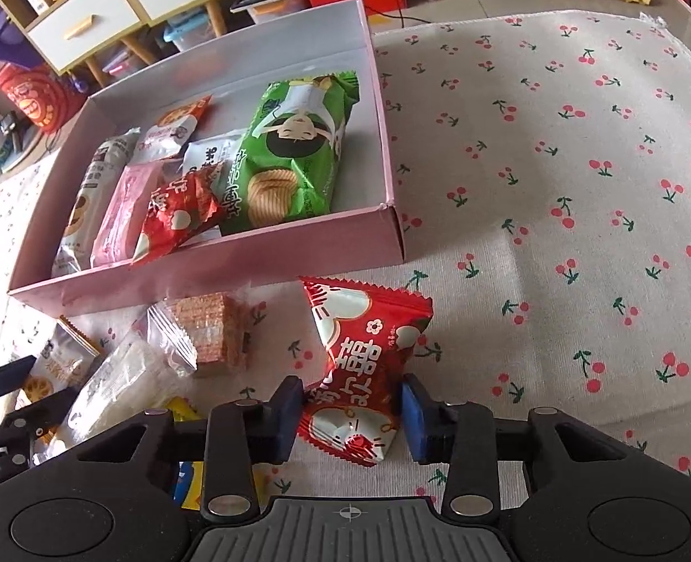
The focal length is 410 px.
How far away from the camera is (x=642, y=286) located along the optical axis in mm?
153

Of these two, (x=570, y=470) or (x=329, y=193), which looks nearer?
(x=570, y=470)

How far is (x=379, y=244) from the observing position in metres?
0.18

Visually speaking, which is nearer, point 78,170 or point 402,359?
point 402,359

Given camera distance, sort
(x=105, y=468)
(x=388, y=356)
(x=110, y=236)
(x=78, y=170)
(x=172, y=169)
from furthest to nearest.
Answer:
(x=78, y=170) > (x=172, y=169) > (x=110, y=236) > (x=388, y=356) > (x=105, y=468)

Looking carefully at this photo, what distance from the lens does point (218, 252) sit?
6.92 inches

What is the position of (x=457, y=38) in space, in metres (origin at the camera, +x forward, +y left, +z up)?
(0.261, -0.082, 0.180)

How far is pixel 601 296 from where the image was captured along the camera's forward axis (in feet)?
0.52

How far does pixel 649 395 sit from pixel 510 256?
0.295 ft

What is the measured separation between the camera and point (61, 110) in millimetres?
1126

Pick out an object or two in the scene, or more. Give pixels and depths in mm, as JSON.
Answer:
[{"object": "cherry-print cloth", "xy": [599, 191], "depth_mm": 180}, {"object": "red candy bag", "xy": [363, 370], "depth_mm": 126}]

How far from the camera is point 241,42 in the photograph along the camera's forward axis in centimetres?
27.1

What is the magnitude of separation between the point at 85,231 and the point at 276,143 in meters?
0.15

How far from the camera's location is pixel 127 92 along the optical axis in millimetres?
293

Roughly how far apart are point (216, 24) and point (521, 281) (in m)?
1.10

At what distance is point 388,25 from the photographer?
83.3 centimetres

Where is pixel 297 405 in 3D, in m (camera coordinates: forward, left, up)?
(0.119, 0.014, -0.037)

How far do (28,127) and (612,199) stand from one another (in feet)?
6.09
